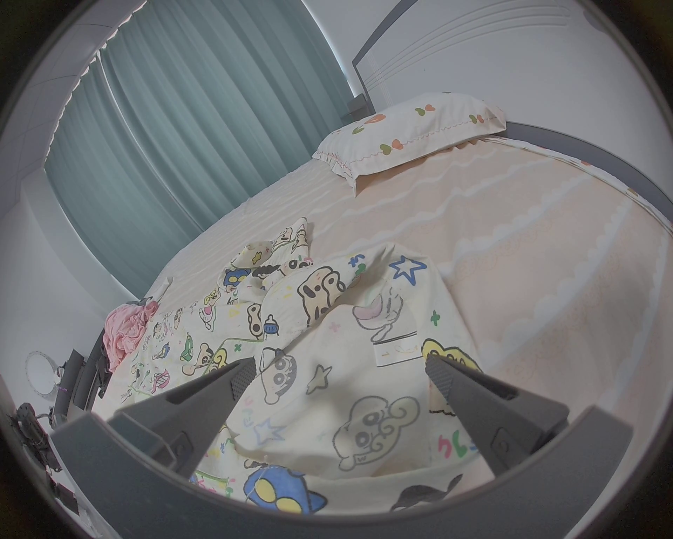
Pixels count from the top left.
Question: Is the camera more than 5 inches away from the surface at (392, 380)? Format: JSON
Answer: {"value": false}

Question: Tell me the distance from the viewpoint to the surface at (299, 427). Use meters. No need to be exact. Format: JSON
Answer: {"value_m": 0.09}

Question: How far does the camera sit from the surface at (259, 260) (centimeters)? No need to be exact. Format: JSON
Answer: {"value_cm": 27}

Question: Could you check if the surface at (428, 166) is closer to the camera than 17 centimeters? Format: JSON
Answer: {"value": false}

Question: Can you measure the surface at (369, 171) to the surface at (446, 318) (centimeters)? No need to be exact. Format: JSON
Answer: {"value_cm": 27}

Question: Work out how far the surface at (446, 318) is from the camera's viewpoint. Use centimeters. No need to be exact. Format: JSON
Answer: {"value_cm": 9}

